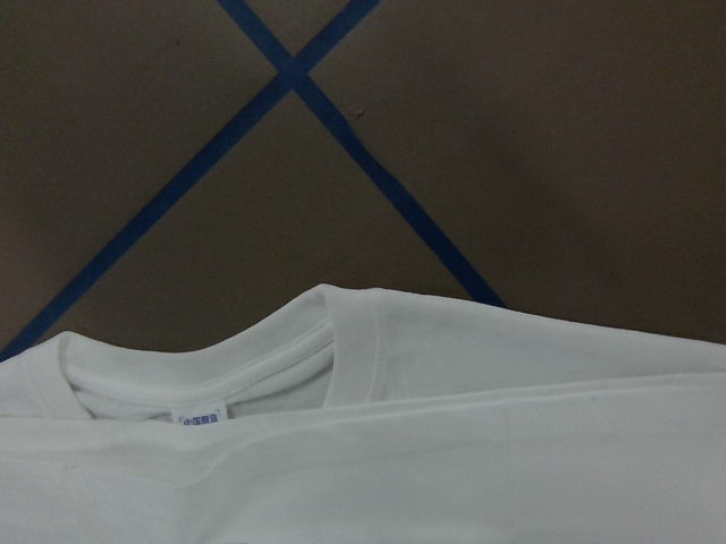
The distance from the camera to point [267, 71] is 25.8 centimeters.
The distance from the camera to point [529, 462] is 23.4 centimeters.
The distance from the camera to point [546, 468] is 23.4 centimeters.
The distance from the camera to point [335, 224] is 26.0 centimeters.
The distance from the camera to point [6, 274] is 28.4 centimeters.
